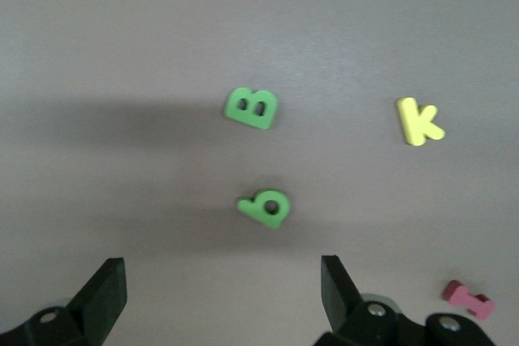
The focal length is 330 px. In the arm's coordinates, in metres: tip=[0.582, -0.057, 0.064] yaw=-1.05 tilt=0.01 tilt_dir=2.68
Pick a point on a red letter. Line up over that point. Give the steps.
Red letter: pixel (468, 300)
Spot straight below the gripper: (230, 214)
Offset right in the picture ≈ 0.170 m
Offset up in the picture ≈ -0.065 m
Picture right, in the arm's axes = (cos(yaw), sin(yaw)) = (cos(-1.05), sin(-1.05)) = (0.498, -0.867)
Picture up, in the arm's axes = (-sin(yaw), cos(yaw)) = (0.867, 0.498)
Move = offset right * picture right + offset up * picture up = 0.170 * (0.498, -0.867) + (-0.065) * (0.867, 0.498) = (0.028, -0.180) m
Target = tip + move = (0.582, -0.057) + (0.028, -0.180) = (0.610, -0.237) m
Distance to move = sqrt(0.028^2 + (-0.180)^2) = 0.182 m
Lined up before the move (within 0.02 m)? 0.182 >= 0.02, so no
